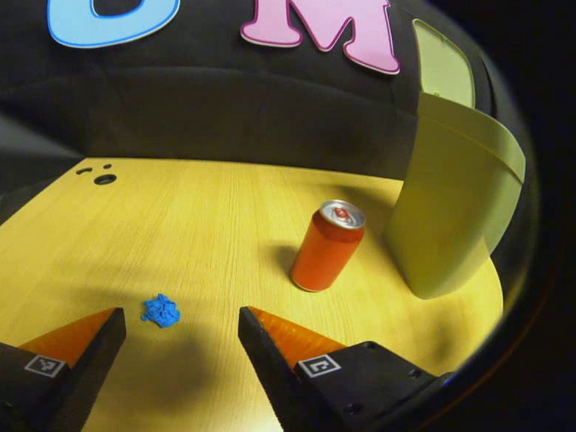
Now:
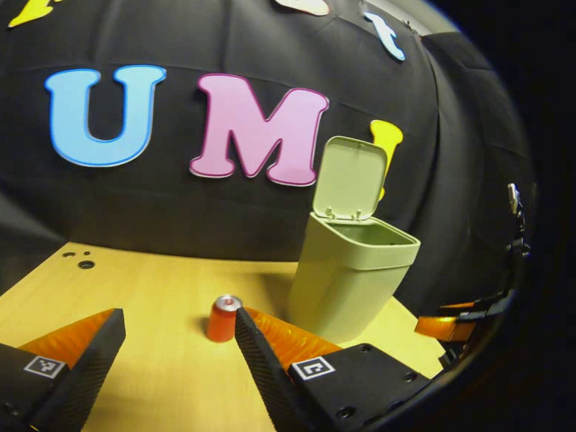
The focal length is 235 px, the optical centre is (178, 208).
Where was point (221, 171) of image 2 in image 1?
[284, 39]
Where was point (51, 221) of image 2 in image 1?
[61, 136]
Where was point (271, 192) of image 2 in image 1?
[352, 75]
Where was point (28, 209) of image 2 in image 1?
[31, 124]
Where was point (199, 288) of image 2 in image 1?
[266, 202]
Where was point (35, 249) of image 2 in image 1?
[46, 174]
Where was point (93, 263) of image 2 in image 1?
[114, 177]
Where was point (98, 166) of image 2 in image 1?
[113, 44]
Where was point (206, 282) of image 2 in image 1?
[274, 195]
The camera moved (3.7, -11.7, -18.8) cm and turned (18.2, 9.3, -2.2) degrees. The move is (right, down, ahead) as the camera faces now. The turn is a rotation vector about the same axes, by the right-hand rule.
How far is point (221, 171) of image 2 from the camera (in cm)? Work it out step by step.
Match in image 1: (284, 39)
Lens distortion: too large to triangulate
Depth by eye ≈ 61.5 cm
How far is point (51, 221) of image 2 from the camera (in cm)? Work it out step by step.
Match in image 1: (61, 136)
Lens distortion: too large to triangulate
Depth by eye ≈ 72.0 cm
